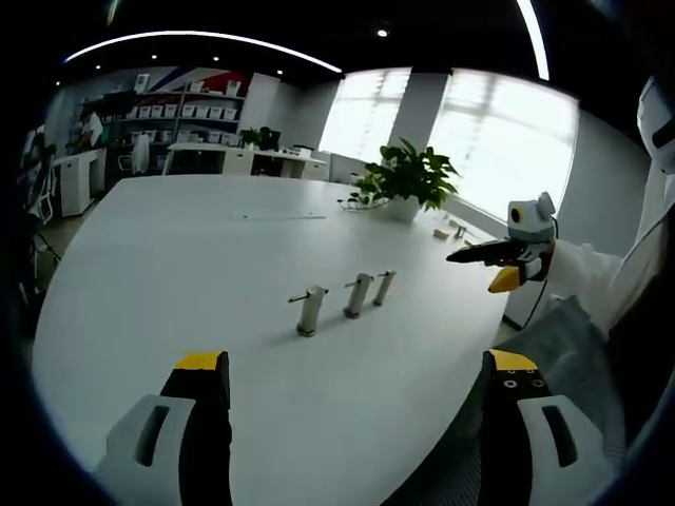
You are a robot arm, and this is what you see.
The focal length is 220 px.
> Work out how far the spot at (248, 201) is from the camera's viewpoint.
0.629 metres
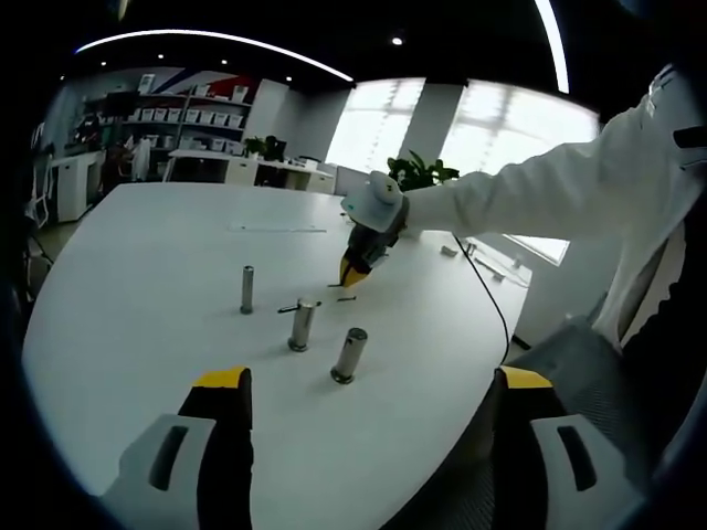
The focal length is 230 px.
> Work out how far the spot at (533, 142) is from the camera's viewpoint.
1.786 metres
